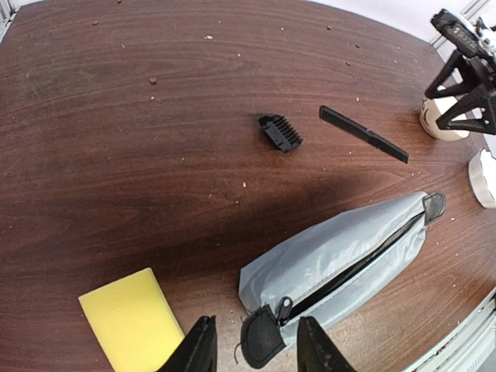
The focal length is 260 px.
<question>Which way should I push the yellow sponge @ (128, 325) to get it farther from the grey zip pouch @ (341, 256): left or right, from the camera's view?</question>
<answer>Left.</answer>
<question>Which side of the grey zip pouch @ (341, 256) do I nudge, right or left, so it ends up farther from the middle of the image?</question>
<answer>Left.</answer>
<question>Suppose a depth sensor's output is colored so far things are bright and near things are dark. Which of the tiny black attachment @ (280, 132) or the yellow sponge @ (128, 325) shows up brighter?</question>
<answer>The tiny black attachment.</answer>
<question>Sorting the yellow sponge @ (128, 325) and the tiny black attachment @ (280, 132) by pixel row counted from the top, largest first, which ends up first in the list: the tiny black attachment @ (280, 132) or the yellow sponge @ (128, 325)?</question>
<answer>The yellow sponge.</answer>
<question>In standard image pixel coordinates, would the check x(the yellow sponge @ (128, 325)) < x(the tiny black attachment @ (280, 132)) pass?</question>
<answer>Yes.</answer>
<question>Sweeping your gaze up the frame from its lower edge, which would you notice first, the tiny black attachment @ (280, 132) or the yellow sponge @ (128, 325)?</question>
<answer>The yellow sponge.</answer>
